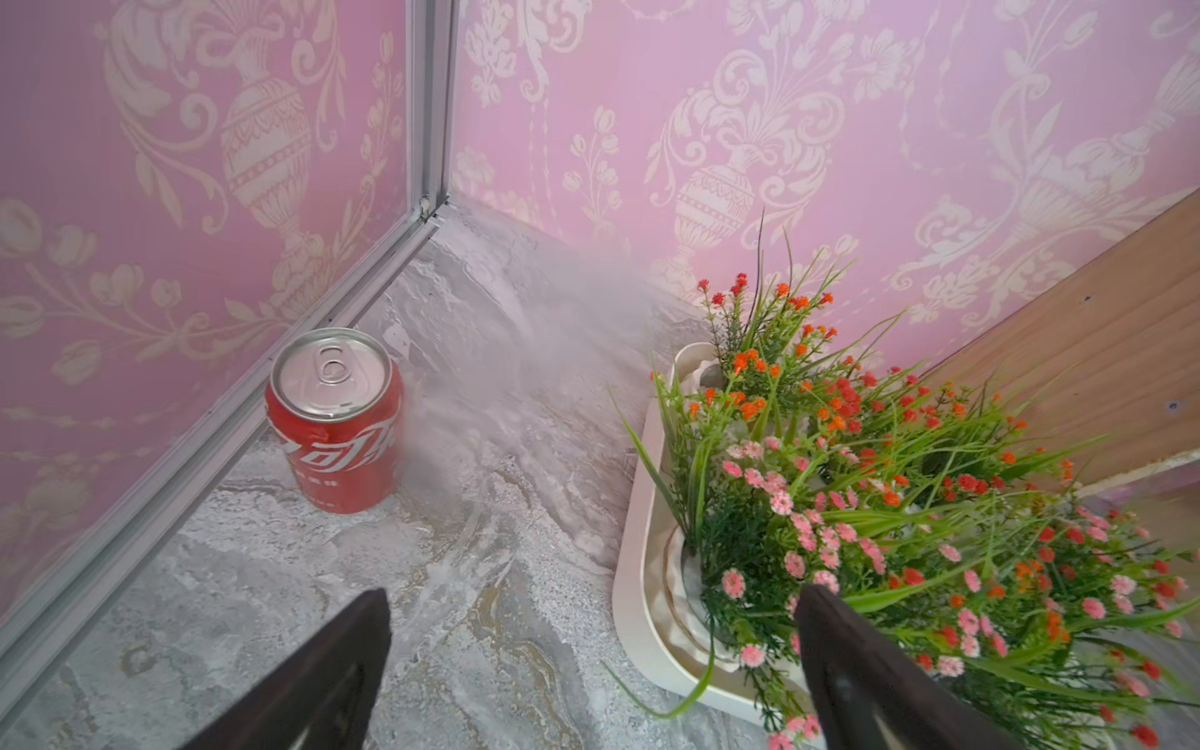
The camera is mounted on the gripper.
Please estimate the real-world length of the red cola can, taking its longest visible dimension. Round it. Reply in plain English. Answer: 11 cm.
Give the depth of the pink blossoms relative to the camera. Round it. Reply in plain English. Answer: That's 20 cm.
